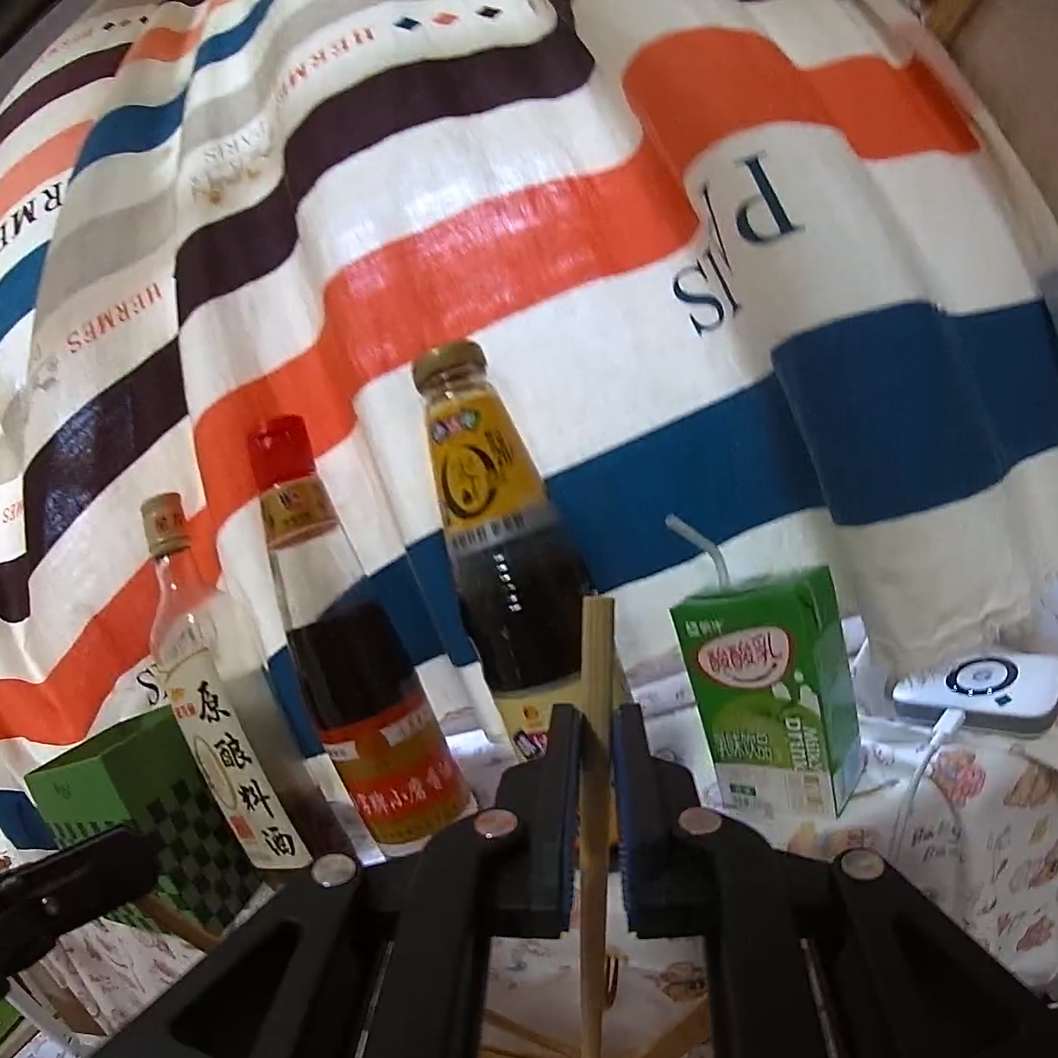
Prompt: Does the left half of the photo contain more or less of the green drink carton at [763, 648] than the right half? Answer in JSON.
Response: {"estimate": "less"}

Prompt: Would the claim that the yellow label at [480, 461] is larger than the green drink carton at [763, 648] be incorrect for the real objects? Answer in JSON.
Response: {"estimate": "yes"}

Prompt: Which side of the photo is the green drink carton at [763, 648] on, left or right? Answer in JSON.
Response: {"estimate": "right"}

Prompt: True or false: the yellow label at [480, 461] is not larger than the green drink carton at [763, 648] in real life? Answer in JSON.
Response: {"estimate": "true"}

